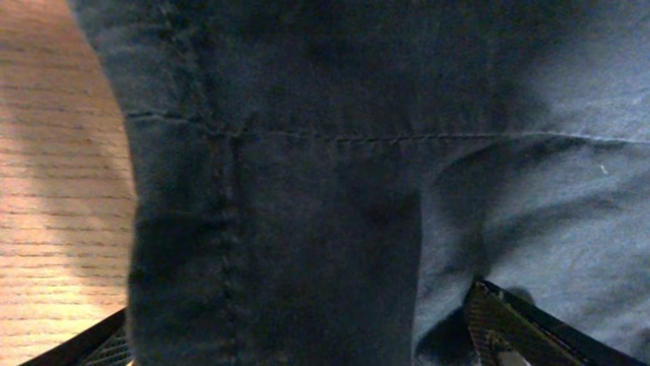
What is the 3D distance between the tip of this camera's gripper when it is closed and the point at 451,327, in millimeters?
40

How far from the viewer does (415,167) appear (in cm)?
8.5

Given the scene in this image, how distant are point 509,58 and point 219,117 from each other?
7.0 cm

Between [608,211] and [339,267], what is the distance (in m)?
0.084

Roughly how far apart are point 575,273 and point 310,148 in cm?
9.4

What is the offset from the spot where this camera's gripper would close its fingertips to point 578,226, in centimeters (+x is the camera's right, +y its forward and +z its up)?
(7.7, 0.3, 2.1)

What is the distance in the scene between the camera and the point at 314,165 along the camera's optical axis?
82mm

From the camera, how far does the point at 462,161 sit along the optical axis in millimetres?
87

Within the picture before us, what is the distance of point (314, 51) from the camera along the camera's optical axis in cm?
7.2

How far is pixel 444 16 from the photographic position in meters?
0.073

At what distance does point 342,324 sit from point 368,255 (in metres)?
0.021

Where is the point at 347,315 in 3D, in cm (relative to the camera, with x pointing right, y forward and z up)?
(0.6, 9.2, -3.7)

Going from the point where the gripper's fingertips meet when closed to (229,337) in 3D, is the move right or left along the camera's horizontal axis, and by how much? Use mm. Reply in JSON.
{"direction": "left", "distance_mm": 25}

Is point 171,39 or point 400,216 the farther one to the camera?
point 400,216

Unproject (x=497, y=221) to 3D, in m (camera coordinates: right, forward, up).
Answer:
(0.048, 0.093, -0.011)

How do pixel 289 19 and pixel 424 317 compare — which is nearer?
pixel 289 19

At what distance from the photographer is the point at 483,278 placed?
9.7 cm

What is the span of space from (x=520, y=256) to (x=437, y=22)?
0.071m

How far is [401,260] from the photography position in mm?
92

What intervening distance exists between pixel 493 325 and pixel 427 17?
7.5cm

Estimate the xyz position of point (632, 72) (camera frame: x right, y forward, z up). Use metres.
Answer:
(0.079, 0.085, 0.029)

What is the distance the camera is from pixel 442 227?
0.091 meters

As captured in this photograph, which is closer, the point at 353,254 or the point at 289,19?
the point at 289,19

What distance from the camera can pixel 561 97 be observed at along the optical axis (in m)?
0.085
